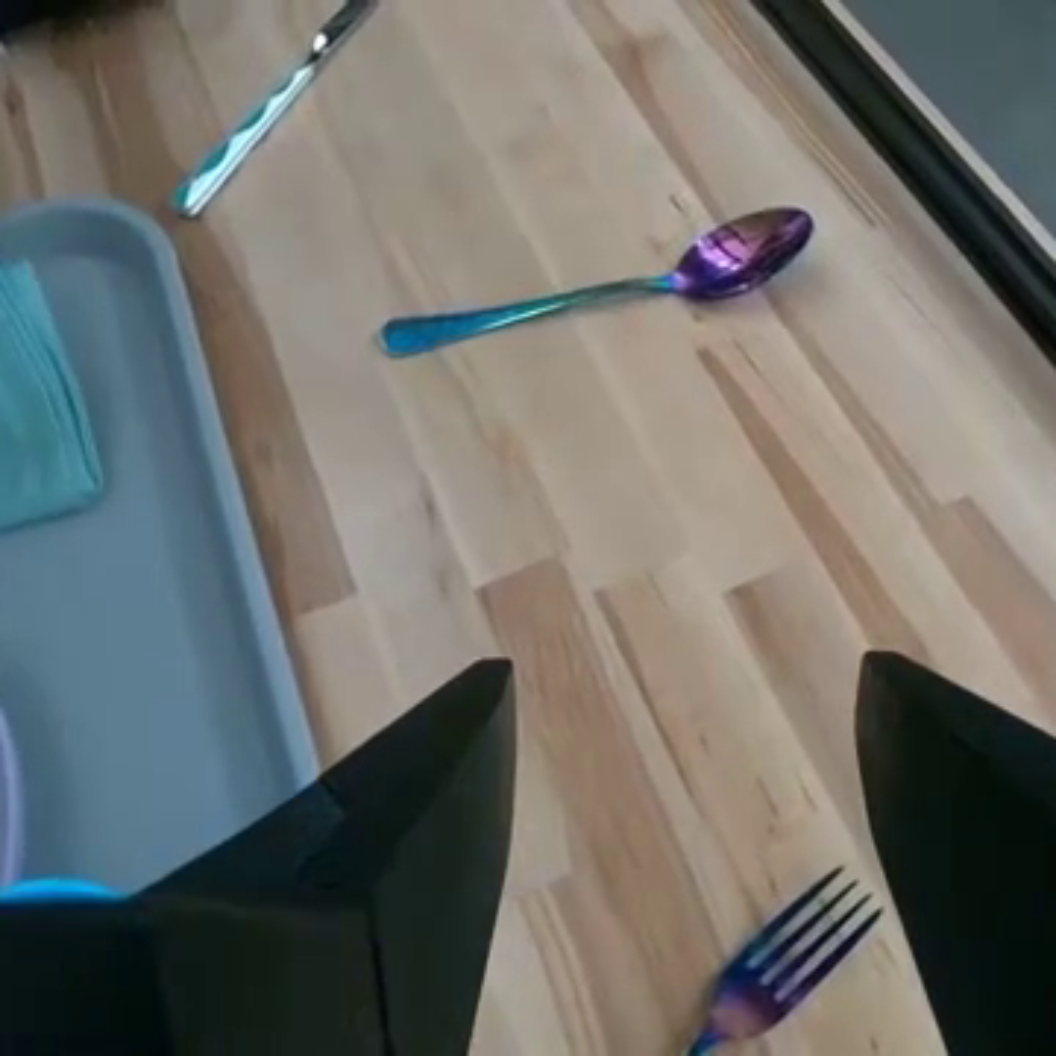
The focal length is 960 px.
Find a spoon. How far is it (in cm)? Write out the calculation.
Position in the image: (734, 259)
Opposite edges: (398, 357), (812, 234)
Apparent size = √((812 − 398)² + (357 − 234)²) = 432 px
Actual size ≈ 19.8 cm
Depth = focal length × actual size / apparent size = 960 × 19.8 / 432 = 44.0 cm
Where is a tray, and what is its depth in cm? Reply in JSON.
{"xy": [110, 611], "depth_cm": 39.5}
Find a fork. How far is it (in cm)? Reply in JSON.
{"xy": [787, 957], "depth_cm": 32.4}
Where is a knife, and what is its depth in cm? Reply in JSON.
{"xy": [227, 159], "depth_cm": 50.7}
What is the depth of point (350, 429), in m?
0.43
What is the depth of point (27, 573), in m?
0.41
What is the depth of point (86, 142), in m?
0.53
